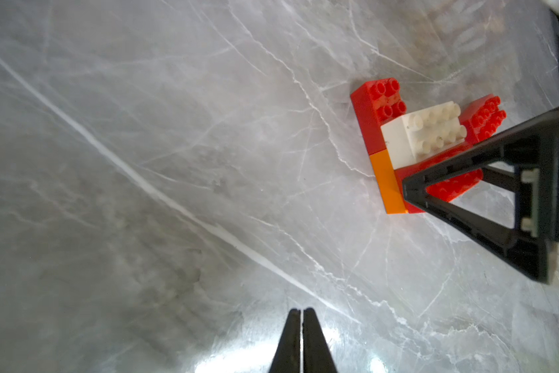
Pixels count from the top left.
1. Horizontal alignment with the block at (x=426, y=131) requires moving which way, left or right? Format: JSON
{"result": "right"}
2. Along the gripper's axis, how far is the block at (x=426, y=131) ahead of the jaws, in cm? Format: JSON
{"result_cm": 9.7}
